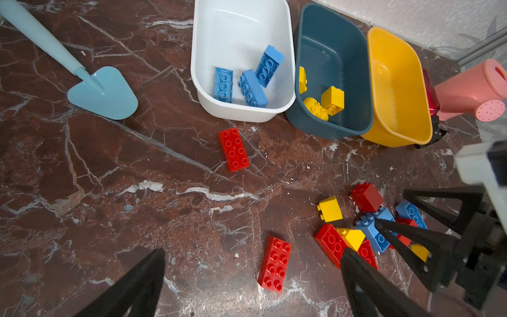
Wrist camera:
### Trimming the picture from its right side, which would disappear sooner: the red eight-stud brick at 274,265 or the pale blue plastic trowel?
the red eight-stud brick

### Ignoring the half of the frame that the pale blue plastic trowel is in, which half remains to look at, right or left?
right

